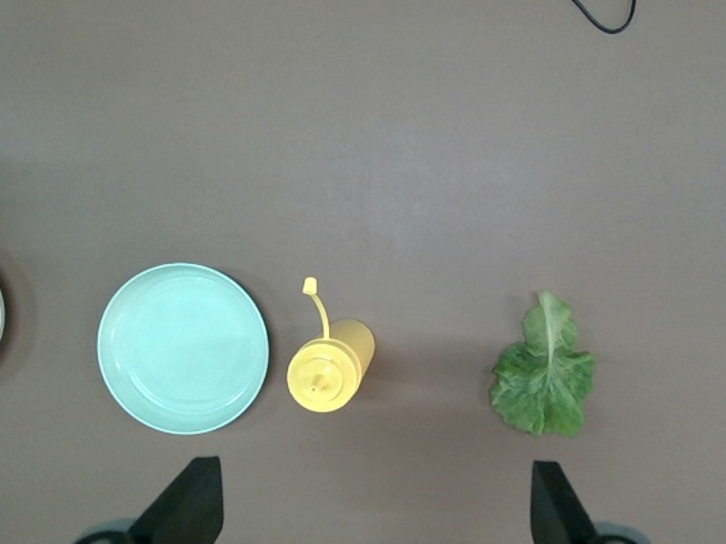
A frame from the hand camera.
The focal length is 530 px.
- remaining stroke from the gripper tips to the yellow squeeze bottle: 28.2 cm.
